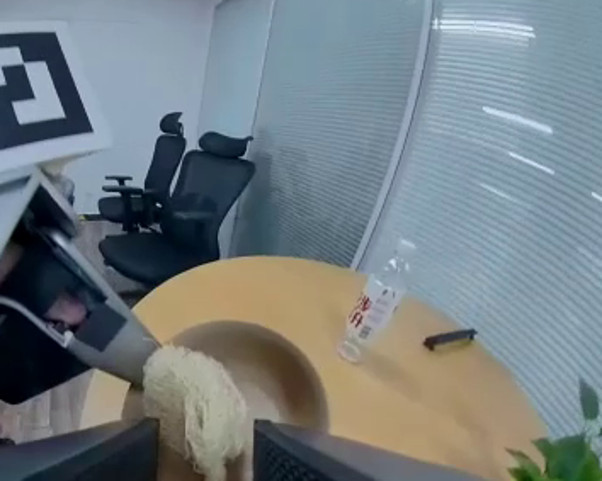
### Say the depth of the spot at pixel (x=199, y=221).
1.15m

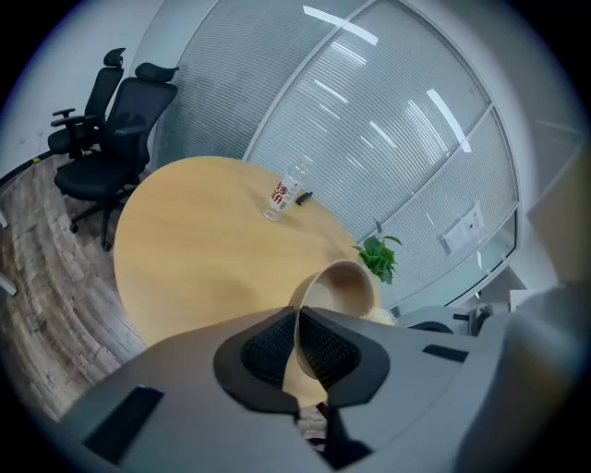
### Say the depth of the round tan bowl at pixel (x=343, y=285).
0.15m

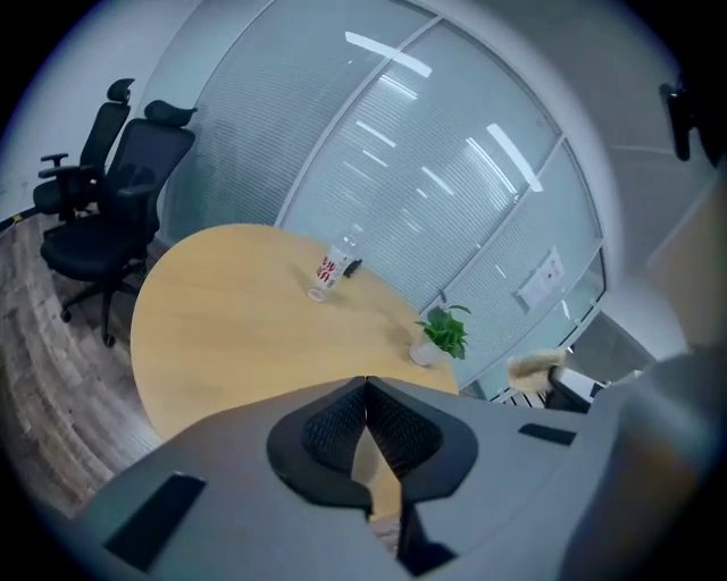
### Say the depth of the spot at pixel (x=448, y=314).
0.52m

